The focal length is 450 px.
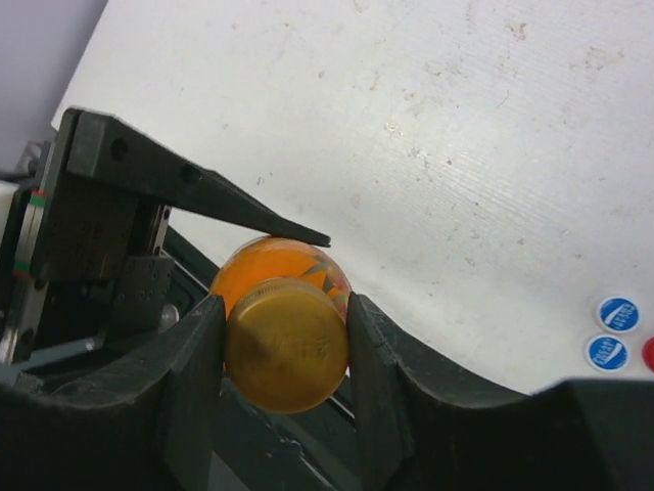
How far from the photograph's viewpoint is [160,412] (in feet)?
0.237

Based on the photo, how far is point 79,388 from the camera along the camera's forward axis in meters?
0.069

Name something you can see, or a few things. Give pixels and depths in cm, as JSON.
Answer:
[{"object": "orange-gold cap", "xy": [285, 358], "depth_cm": 12.9}]

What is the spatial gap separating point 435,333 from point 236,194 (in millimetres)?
281

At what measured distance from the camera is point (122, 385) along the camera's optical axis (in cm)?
7.0

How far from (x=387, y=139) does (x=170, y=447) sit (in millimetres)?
398

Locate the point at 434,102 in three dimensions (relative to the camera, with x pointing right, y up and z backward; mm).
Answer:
(101, 134, -425)

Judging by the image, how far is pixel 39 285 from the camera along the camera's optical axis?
0.494 ft

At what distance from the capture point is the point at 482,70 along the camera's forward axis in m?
0.411

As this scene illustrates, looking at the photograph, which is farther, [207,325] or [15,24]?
[15,24]

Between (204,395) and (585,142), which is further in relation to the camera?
(585,142)

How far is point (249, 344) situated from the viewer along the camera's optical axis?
0.127 m

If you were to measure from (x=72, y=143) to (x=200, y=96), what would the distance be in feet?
1.374

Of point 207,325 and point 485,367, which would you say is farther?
point 485,367

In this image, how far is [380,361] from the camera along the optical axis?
0.300 feet

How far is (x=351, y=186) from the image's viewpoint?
450 millimetres

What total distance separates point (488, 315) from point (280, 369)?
0.309 meters

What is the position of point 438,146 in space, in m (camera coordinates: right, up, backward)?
(0.103, 0.092, -0.421)
